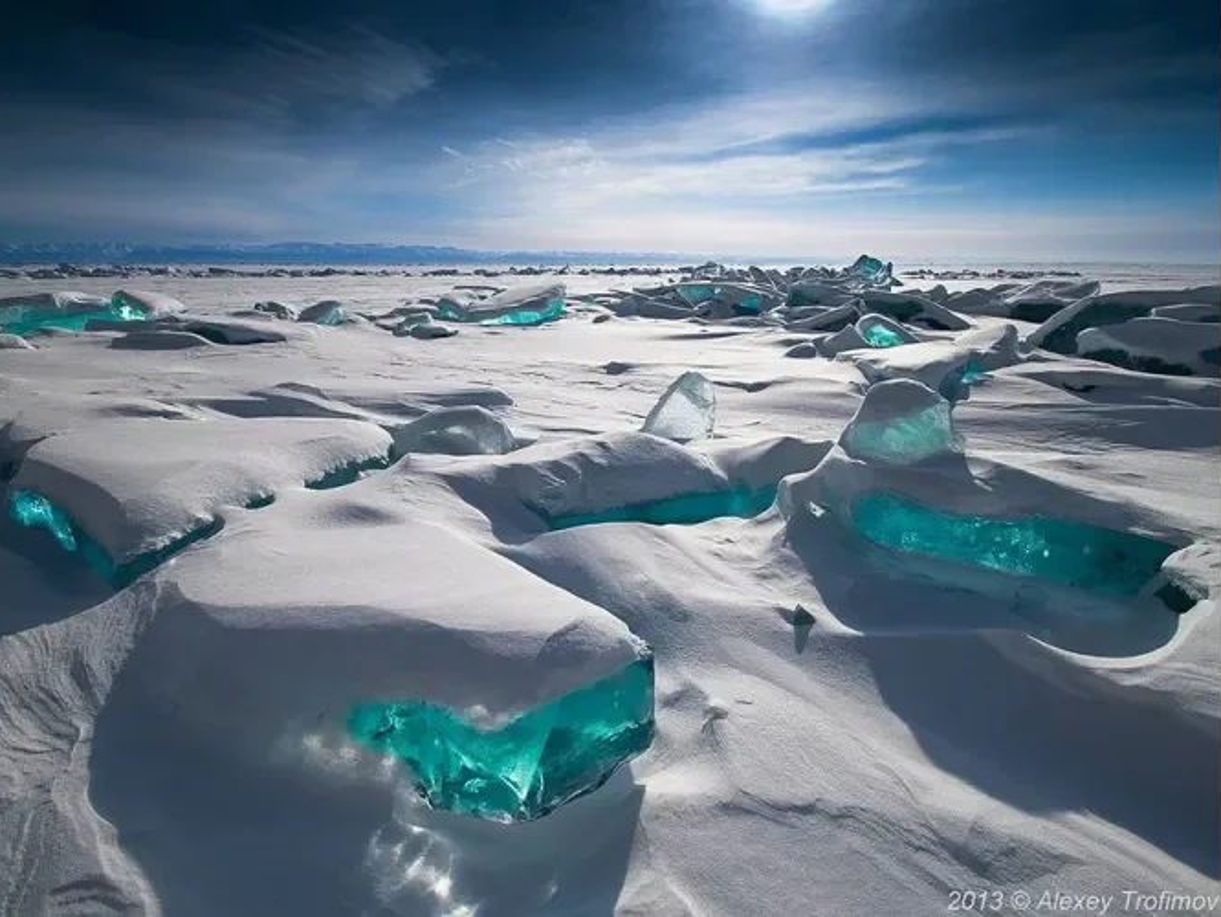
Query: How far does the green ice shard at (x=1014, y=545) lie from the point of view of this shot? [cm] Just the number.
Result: 220
